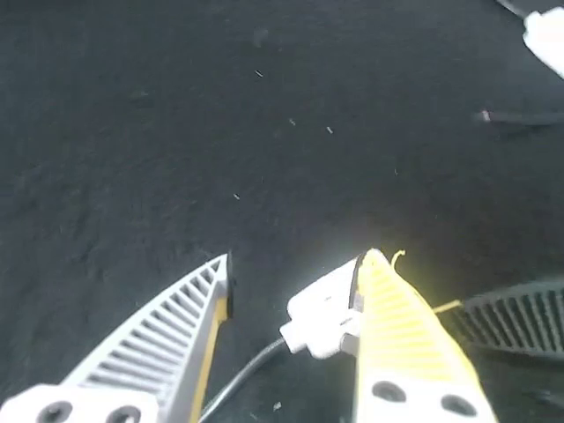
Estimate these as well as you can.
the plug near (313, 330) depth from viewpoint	17.9 centimetres
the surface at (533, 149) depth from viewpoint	24.9 centimetres
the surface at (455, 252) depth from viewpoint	21.3 centimetres
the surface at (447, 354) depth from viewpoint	8.4 centimetres
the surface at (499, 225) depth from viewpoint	22.2 centimetres
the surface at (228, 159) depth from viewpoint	24.5 centimetres
